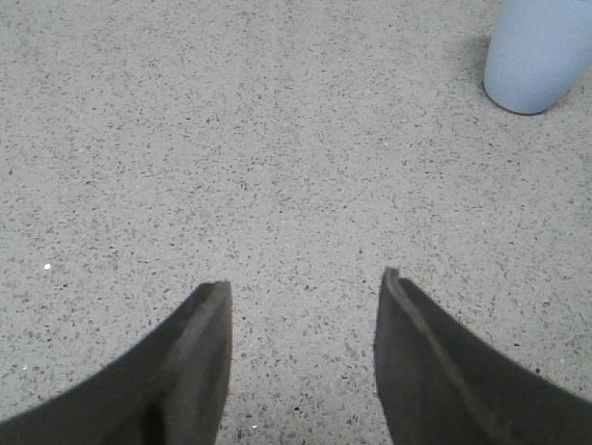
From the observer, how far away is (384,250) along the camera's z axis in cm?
30.7

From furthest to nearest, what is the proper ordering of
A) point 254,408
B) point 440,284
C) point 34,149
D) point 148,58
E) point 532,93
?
point 148,58 → point 532,93 → point 34,149 → point 440,284 → point 254,408

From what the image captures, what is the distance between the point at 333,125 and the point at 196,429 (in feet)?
0.958

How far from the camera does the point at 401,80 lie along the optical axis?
1.288ft

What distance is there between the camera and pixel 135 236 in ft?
0.991

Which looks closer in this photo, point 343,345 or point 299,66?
point 343,345

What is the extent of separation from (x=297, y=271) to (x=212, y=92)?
0.522 feet

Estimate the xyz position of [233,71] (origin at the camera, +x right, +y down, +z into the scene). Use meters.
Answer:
(-0.048, -0.116, 0.387)

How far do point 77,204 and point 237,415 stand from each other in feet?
0.520

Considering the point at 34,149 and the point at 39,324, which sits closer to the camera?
the point at 39,324

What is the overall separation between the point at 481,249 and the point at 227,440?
0.591 ft

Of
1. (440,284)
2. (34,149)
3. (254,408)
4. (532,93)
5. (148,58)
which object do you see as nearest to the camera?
(254,408)

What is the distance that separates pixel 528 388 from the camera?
0.073m

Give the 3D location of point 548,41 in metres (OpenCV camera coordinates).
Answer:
(0.159, -0.114, 0.315)

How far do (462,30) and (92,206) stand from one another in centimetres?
33.2

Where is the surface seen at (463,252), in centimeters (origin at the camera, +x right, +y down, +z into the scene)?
(10.2, 1.8, 31.0)

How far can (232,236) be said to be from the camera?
30.6 centimetres

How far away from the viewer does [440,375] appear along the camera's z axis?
0.270 ft

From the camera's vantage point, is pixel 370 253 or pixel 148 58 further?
pixel 148 58

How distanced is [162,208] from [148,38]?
0.166 m

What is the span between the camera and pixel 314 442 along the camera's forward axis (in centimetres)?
24.8

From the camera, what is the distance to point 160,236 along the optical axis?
0.994ft

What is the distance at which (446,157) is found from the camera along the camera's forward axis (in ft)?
1.151
